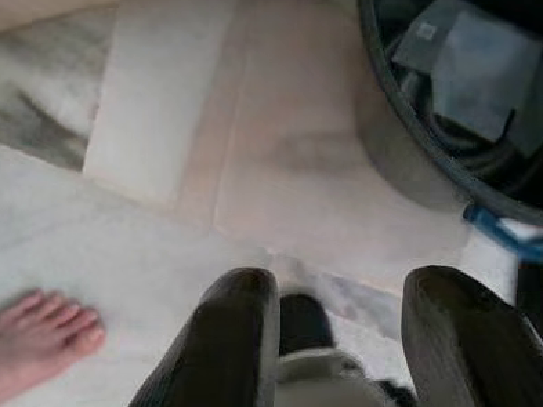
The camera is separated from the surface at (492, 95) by 59.5 centimeters.
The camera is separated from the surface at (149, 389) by 6.5 centimeters.
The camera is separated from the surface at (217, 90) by 64.7 centimeters.
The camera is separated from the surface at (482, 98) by 59.7 centimeters.
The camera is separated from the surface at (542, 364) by 6.3 centimeters.
